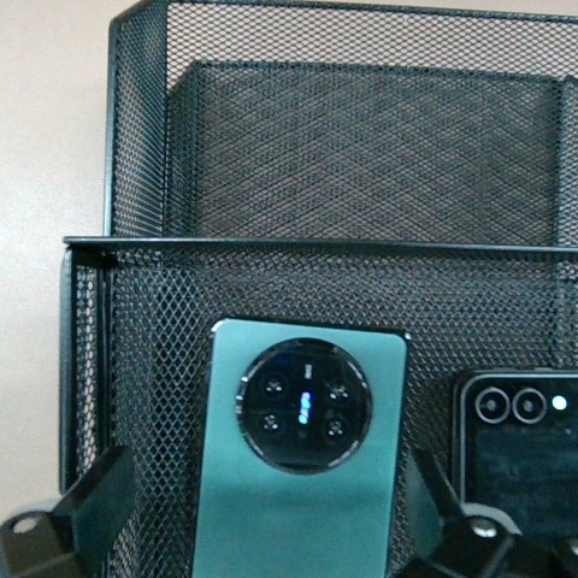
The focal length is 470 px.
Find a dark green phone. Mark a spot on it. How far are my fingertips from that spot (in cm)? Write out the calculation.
Where the fingertips would meet: pixel (274, 460), depth ≈ 16.4 cm
Dark green phone: pixel (300, 463), depth ≈ 16.3 cm
Forward = object depth - fingertip depth = 16.3 - 16.4 = -0.1 cm
Right of the fingertips ≈ 0.9 cm
Down from the fingertips ≈ 0.1 cm
Distance = √(forward² + right² + down²) = √((-0.1)² + 0.9² + 0.1²) = 0.9 cm
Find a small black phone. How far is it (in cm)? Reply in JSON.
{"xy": [555, 471], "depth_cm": 16.4}
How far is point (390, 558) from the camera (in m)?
0.17
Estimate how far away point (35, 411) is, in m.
0.30
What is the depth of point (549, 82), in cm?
30.5
